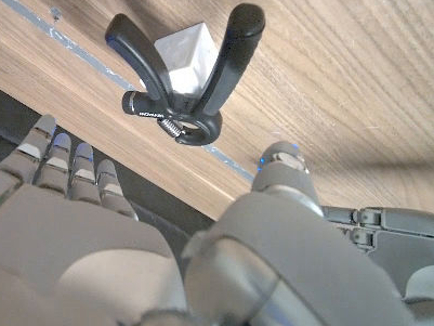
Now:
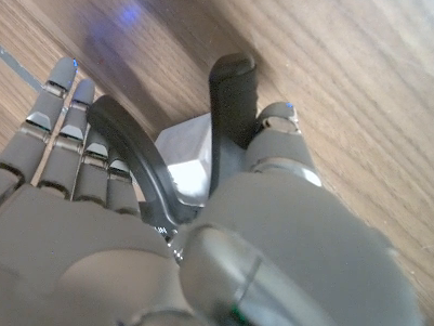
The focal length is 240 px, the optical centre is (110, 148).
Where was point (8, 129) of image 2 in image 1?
[8, 63]
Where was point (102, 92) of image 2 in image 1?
[95, 17]
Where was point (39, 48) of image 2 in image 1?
out of view
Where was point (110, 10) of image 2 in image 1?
out of view
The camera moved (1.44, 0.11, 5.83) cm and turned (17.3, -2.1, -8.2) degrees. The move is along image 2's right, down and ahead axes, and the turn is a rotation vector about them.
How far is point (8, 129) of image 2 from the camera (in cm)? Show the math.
In image 1: (8, 63)
Lens distortion: small, but non-square pixels can throw off triangulation
Depth: about 36.8 cm
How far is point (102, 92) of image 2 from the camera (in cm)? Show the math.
In image 1: (95, 17)
Lens distortion: small, but non-square pixels can throw off triangulation
Depth: about 22.2 cm
